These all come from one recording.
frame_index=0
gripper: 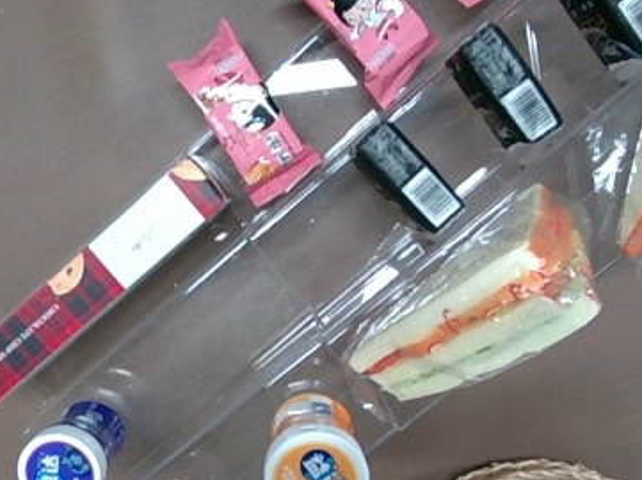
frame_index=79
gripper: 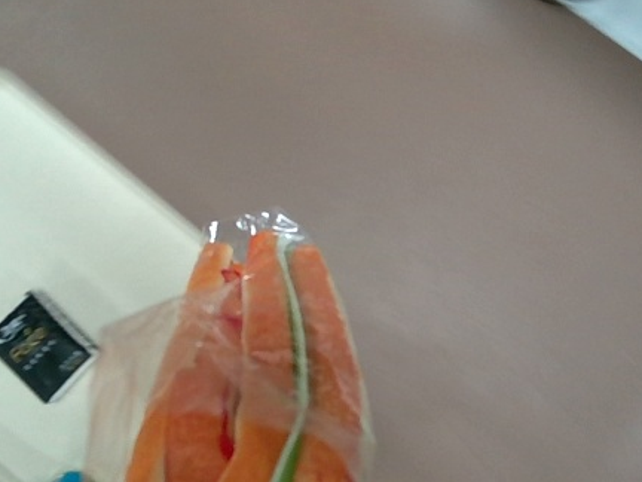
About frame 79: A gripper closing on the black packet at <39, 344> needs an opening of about 7.3 cm.
